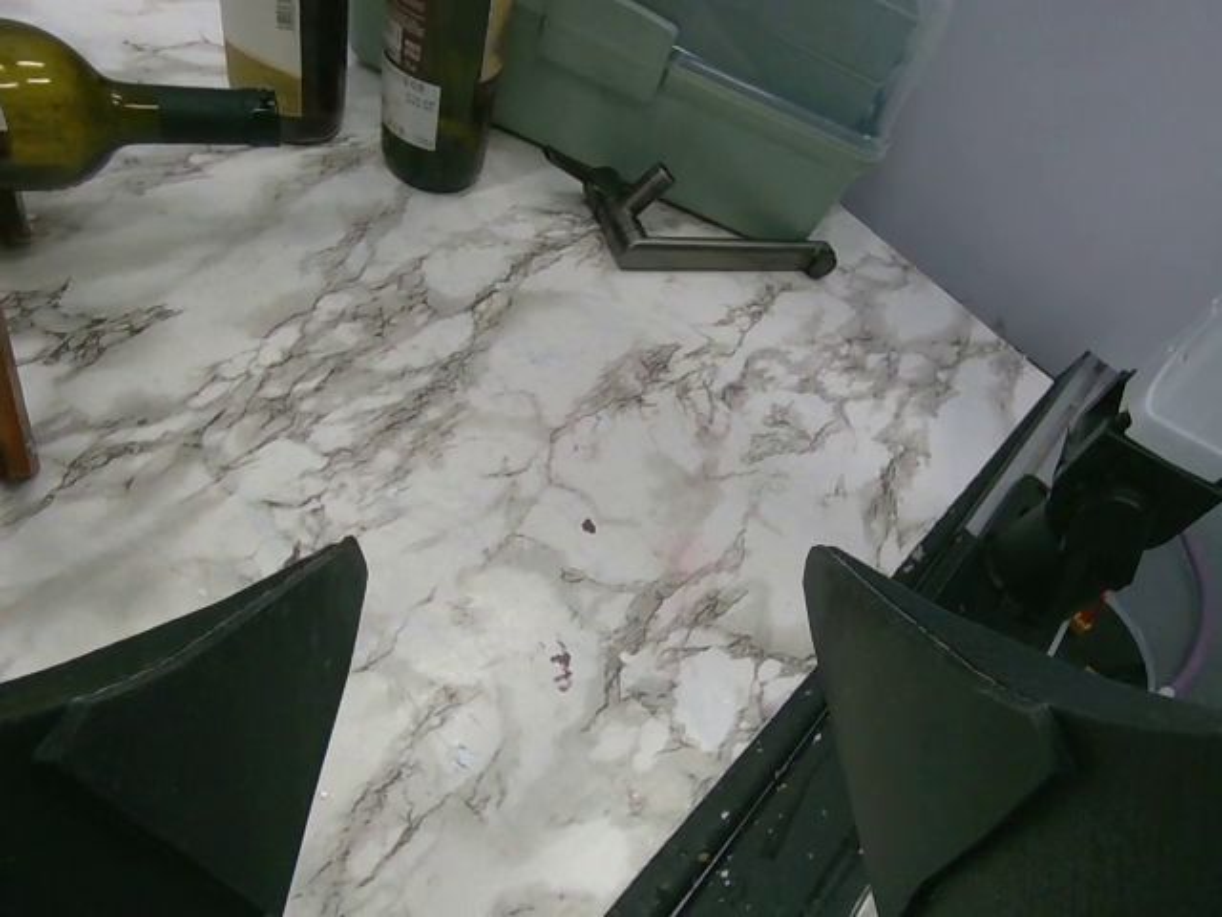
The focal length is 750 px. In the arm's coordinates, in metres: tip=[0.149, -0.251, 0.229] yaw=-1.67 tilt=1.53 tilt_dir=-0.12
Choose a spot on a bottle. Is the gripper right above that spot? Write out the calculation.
Bottle: at (443, 42)
Going straight down, the gripper lands at: (442, 814)
Offset right in the image ≈ -0.072 m
Offset up in the image ≈ 0.428 m
Image right, in the arm's axes = (cos(yaw), sin(yaw)) = (cos(-1.67), sin(-1.67)) = (-0.099, -0.995)
Image up, in the arm's axes = (-sin(yaw), cos(yaw)) = (0.995, -0.099)
Move = offset right × image right + offset up × image up = -0.072 × (-0.099, -0.995) + 0.428 × (0.995, -0.099) = (0.433, 0.029) m
Target = tip + move = (0.149, -0.251) + (0.433, 0.029) = (0.582, -0.222) m
Length of the move = √(0.433² + 0.029²) = 0.434 m
Lined up (within 0.02 m)? 0.434 ≥ 0.02, so no
